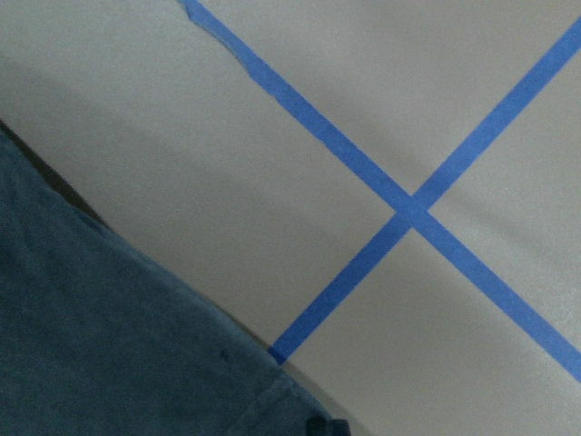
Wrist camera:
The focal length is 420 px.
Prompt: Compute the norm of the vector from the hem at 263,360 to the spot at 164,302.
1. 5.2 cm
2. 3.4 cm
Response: 1.

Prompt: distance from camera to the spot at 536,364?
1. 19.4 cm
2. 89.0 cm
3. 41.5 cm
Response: 1.

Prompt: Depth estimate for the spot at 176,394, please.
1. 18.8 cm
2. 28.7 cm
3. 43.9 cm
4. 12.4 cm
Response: 1.

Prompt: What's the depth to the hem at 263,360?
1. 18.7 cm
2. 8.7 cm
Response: 1.

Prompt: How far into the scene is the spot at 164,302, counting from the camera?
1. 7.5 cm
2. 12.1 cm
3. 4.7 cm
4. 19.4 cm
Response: 4.

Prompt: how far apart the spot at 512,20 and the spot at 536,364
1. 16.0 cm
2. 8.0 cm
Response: 1.

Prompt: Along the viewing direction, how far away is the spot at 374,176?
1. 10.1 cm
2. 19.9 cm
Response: 2.

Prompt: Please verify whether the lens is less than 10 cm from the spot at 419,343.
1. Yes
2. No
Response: 2.

